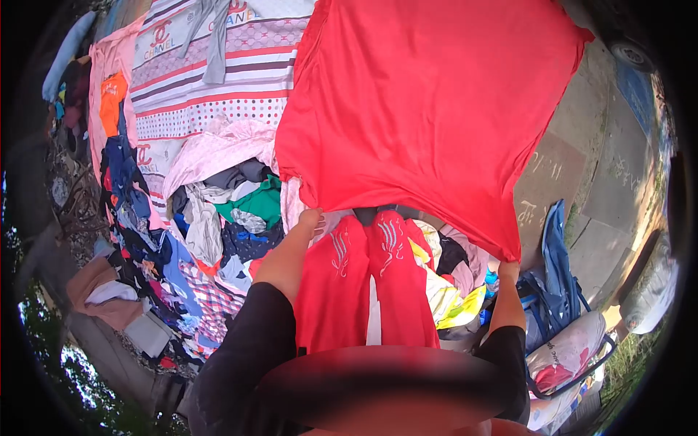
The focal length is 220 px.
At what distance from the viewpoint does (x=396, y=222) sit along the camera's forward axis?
2.814ft

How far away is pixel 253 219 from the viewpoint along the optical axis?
2.805 ft

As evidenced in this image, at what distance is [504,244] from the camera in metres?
0.652

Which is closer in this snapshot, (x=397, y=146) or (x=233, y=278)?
(x=397, y=146)

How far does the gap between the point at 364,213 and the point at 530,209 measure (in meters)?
0.942

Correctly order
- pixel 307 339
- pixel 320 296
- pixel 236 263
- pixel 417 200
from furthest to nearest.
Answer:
pixel 236 263 > pixel 417 200 > pixel 320 296 > pixel 307 339

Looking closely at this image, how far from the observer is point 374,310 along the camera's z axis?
23.70 inches

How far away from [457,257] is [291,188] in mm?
868

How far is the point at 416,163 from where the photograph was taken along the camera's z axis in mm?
918

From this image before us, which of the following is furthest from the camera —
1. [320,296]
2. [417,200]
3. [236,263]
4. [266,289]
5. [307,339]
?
[236,263]

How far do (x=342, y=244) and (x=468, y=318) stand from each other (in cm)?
91.8

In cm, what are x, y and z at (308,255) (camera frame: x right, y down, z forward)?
(-14.4, 19.7, 87.9)

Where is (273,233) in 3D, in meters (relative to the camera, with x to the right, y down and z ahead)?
(-0.302, 0.111, 0.909)

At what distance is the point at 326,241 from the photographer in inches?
35.62

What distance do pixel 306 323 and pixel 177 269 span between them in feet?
5.068

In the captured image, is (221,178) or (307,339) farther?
(221,178)

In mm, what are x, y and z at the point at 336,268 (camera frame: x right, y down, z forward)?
(-30, 237, 836)

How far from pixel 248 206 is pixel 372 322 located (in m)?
0.661

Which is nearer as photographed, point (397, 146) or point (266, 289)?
point (266, 289)

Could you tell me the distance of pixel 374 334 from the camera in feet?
1.778

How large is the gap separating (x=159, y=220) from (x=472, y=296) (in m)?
2.098

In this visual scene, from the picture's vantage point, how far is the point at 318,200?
727mm

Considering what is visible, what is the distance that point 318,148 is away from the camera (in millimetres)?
847
